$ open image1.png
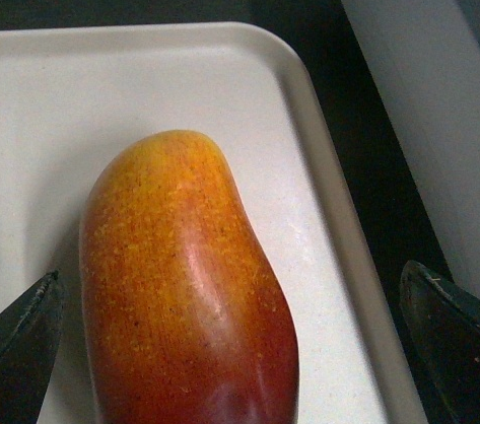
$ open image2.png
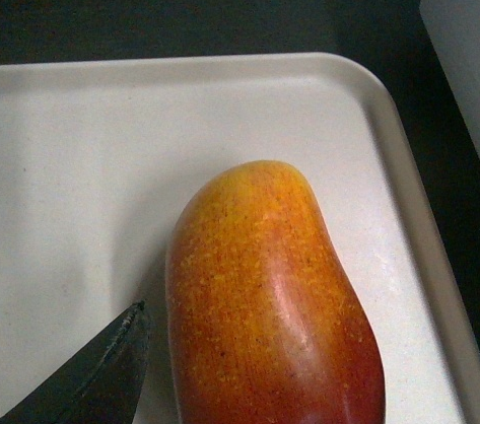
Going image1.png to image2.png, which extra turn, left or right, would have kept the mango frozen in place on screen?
right
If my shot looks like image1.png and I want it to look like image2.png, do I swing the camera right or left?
left
